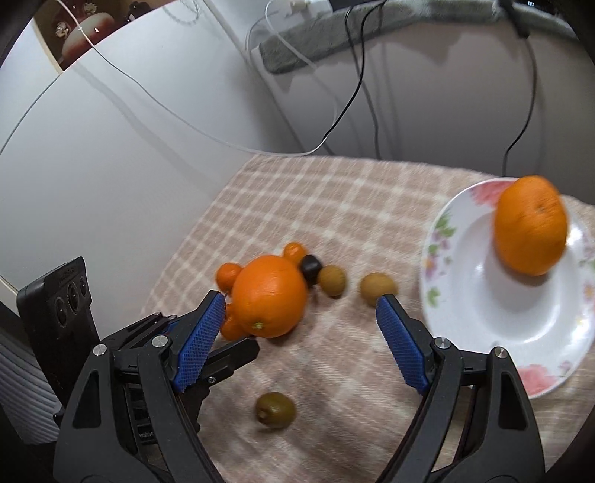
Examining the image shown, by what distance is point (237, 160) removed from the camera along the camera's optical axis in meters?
0.43

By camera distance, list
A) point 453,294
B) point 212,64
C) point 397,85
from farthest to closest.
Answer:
point 212,64
point 397,85
point 453,294

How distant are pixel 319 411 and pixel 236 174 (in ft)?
1.30

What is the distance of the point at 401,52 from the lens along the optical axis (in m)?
0.23

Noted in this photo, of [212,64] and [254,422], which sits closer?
[254,422]

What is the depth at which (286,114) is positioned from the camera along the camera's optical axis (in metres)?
0.48

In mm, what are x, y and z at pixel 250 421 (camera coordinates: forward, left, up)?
(149, 43, -165)

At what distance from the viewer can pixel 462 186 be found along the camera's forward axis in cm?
19.3

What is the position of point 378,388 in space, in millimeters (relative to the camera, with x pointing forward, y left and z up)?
(134, -58, -113)

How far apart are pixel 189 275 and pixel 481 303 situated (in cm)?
34.9

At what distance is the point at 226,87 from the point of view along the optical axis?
36.4 cm

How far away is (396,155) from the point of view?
0.41 meters

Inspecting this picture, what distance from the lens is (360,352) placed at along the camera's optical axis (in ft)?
0.52

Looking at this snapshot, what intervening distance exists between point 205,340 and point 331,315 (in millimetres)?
127

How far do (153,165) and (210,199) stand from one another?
0.13 metres

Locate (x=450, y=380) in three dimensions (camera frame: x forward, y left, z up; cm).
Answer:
(4.9, -4.8, -4.6)

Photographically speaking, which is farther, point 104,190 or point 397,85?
point 397,85

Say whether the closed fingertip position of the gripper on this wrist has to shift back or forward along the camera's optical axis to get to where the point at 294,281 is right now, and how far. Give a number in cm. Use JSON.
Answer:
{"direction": "forward", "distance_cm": 4.6}

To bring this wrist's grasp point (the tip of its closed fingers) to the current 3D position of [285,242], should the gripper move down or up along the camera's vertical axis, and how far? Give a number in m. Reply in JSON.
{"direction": "up", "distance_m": 0.028}

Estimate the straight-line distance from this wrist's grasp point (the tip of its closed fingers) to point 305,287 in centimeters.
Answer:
5.3

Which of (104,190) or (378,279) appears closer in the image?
(378,279)

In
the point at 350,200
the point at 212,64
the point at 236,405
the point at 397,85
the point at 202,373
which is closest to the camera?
the point at 202,373

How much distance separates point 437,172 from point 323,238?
5.98 inches

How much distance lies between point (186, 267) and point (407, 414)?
1.103ft

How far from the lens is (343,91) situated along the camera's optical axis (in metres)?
0.35

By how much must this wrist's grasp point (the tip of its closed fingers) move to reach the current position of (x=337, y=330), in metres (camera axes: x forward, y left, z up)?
(0.048, -0.031, -0.043)

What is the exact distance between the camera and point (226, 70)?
1.148ft
